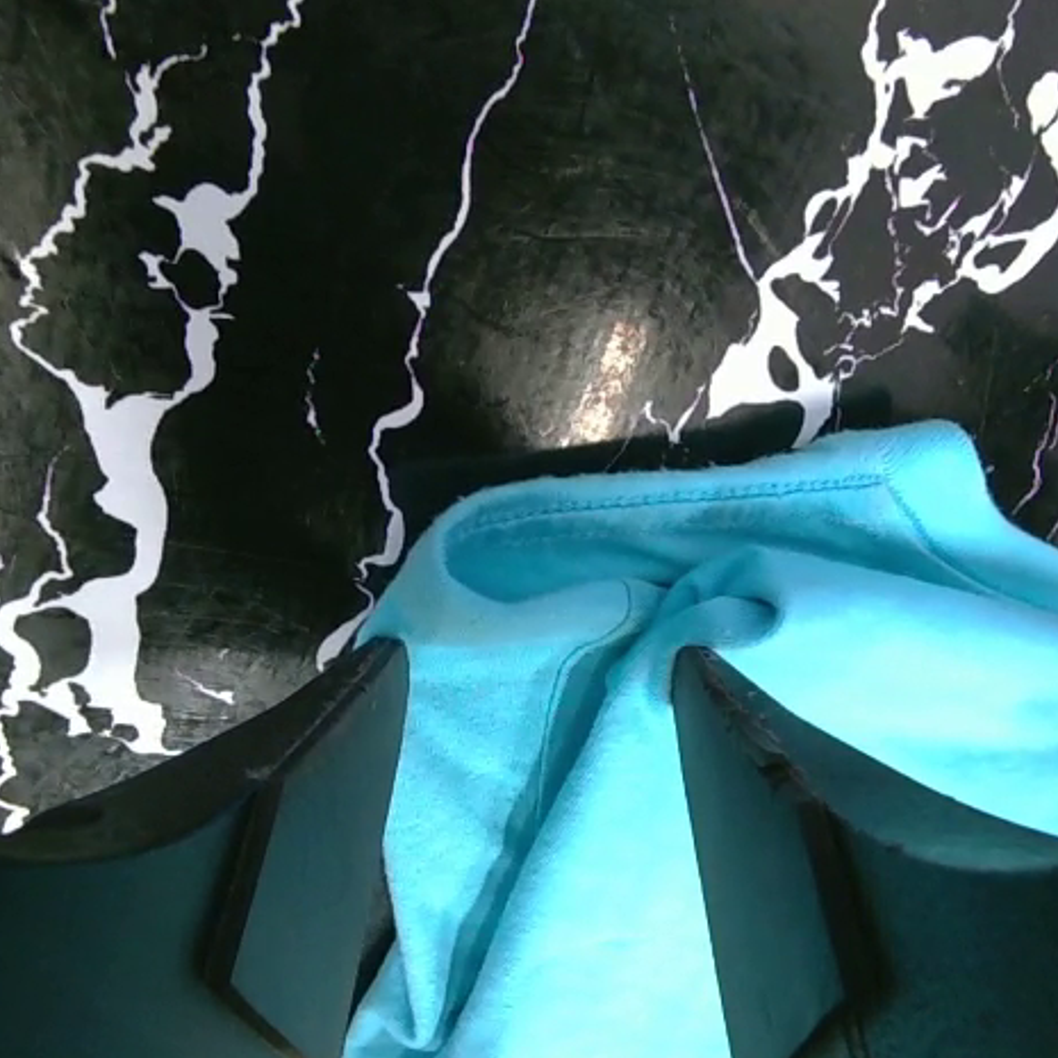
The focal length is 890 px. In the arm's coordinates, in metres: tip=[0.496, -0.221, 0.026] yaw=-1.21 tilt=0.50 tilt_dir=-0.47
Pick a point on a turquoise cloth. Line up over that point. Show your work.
Turquoise cloth: pixel (854, 572)
Going straight down, the gripper lands at: (531, 660)
Error right in the picture ≈ 0.057 m
Error up in the picture ≈ 0.010 m
Picture right, in the arm's axes = (cos(yaw), sin(yaw)) = (cos(-1.21), sin(-1.21)) = (0.353, -0.936)
Picture up, in the arm's axes = (-sin(yaw), cos(yaw)) = (0.936, 0.353)
Move = error right × picture right + error up × picture up = 0.057 × (0.353, -0.936) + 0.010 × (0.936, 0.353) = (0.029, -0.050) m
Target = tip + move = (0.496, -0.221) + (0.029, -0.050) = (0.525, -0.271) m
Distance to move = √(0.029² + (-0.050)²) = 0.058 m
Lined up already (within 0.02 m)? 0.058 ≥ 0.02, so no
